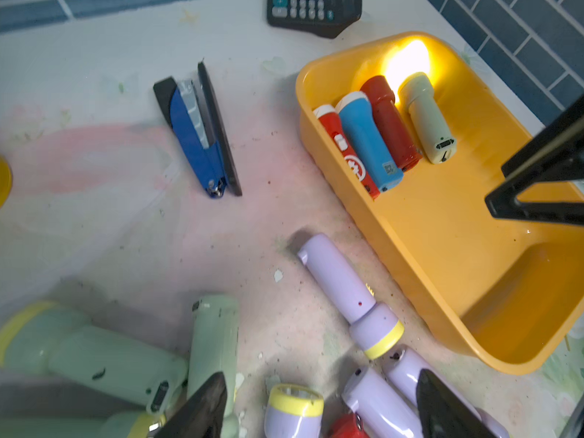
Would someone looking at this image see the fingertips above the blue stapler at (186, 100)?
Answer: no
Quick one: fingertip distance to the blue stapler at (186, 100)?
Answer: roughly 294 mm
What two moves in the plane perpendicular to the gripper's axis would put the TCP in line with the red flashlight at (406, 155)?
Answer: right 102 mm / up 33 mm
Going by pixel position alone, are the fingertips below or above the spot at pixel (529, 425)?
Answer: above
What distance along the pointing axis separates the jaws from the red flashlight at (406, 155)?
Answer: roughly 240 mm
